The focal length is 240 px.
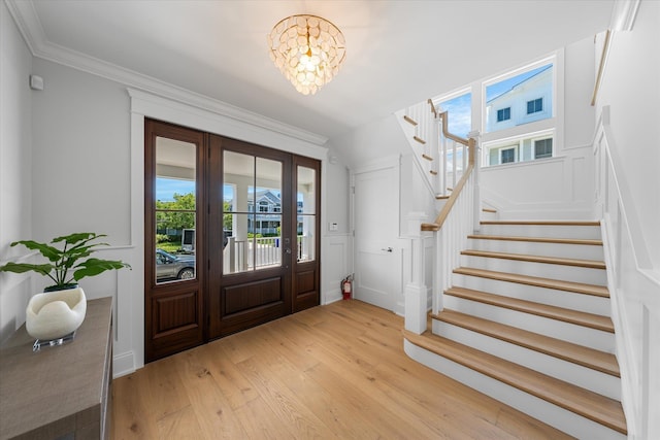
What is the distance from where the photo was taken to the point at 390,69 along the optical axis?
77.3 inches

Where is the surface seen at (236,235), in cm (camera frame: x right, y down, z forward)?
(-106, 18, 271)

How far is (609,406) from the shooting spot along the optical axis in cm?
135

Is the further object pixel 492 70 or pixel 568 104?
pixel 568 104

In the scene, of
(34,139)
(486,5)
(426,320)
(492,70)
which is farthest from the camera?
(426,320)

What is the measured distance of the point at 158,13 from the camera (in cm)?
142

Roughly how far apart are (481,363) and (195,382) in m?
2.19

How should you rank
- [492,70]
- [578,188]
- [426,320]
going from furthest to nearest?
[578,188] → [426,320] → [492,70]

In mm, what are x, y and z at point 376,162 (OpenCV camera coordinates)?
(682, -840, 3471)

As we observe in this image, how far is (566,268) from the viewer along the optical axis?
200cm

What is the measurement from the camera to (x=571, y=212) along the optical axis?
123 inches

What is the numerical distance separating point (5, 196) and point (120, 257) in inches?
31.2

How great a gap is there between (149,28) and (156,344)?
8.07ft

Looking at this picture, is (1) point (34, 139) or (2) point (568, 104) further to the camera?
(2) point (568, 104)

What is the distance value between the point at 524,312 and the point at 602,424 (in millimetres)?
700

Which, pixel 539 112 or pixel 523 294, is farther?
pixel 539 112

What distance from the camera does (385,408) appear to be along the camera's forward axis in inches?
63.6

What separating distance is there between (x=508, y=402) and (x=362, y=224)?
2530 mm

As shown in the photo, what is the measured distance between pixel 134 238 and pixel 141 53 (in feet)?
4.71

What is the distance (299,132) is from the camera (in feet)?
10.5

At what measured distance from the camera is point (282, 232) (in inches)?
123

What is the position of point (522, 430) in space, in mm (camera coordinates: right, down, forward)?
(1151, 1259, 1429)

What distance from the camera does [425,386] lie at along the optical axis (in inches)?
71.1
